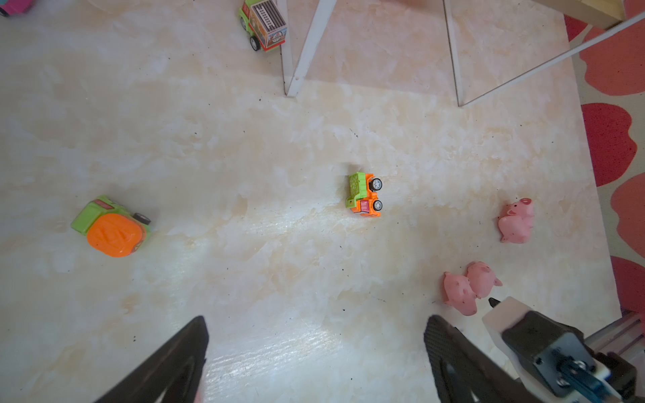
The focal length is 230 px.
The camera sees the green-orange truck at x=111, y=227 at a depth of sixteen centimetres.
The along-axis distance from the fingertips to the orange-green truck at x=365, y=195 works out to sixteen centimetres.
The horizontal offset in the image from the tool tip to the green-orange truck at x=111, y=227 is fourteen centimetres left.
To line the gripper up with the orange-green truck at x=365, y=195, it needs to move six centimetres right.
